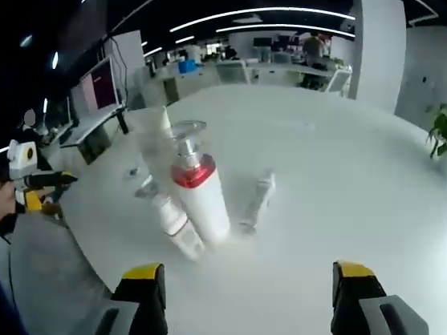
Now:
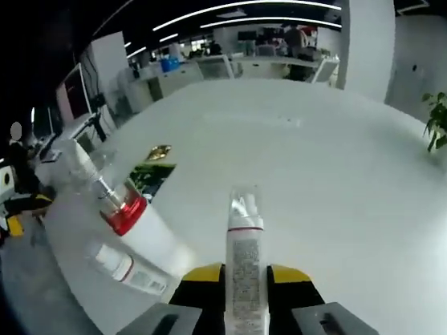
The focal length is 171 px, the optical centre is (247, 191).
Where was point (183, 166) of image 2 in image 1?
[215, 157]
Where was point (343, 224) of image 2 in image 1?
[352, 209]
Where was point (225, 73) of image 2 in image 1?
[241, 78]
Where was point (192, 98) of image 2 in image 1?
[215, 100]
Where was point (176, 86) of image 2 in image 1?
[193, 87]
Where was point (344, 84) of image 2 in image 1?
[356, 94]
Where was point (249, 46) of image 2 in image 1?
[265, 53]
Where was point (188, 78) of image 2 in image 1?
[206, 80]
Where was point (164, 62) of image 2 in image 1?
[181, 64]
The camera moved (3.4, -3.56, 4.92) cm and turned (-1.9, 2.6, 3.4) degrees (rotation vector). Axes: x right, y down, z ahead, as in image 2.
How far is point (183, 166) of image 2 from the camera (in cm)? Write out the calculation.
Same point in image 1: (215, 157)
Lens distortion: too large to triangulate
Depth: about 32.8 cm
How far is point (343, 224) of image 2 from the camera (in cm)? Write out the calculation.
Same point in image 1: (352, 209)
Lens distortion: too large to triangulate
Depth: about 21.7 cm
